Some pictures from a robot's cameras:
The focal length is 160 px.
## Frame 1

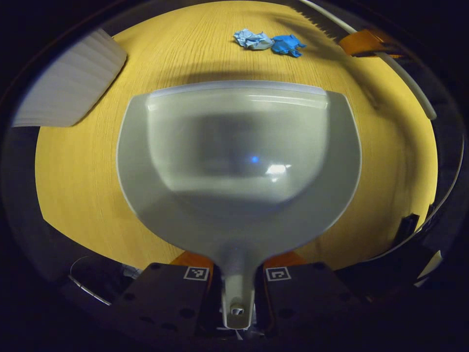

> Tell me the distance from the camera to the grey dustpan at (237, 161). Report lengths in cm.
13.3 cm
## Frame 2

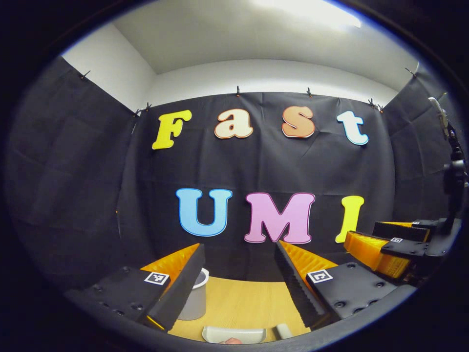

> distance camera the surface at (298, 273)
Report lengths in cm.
7.1 cm
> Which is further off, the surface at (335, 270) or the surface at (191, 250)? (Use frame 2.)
The surface at (191, 250)
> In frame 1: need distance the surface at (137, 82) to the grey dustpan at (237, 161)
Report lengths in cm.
16.7 cm
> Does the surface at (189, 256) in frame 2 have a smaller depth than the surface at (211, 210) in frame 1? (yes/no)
Yes
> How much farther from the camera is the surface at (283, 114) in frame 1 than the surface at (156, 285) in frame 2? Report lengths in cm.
7.4 cm
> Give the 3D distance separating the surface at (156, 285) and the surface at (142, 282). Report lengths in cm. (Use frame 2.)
0.8 cm
